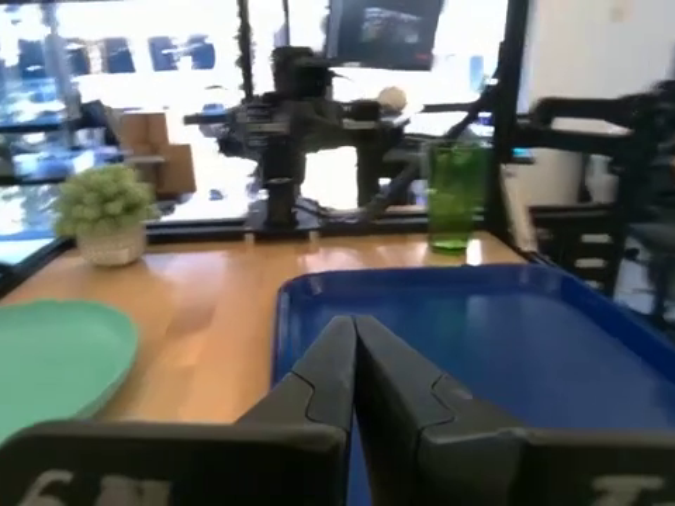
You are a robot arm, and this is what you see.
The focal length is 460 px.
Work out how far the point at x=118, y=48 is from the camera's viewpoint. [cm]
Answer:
268.1 cm
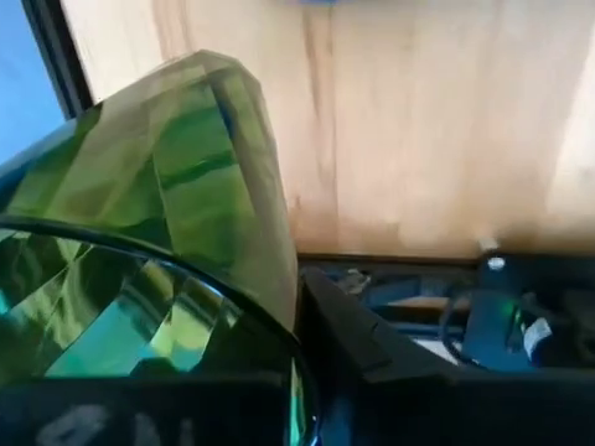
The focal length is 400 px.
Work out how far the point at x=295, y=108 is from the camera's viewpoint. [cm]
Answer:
28.5 cm
